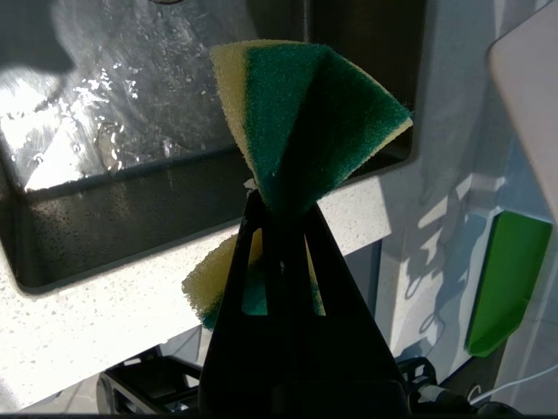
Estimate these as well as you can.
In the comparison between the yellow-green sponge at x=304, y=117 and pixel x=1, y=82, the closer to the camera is the yellow-green sponge at x=304, y=117.
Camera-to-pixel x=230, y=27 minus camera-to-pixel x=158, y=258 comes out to 8.4 inches.
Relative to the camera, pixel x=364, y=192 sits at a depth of 20.0 inches.
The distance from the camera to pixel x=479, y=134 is 24.9 inches.
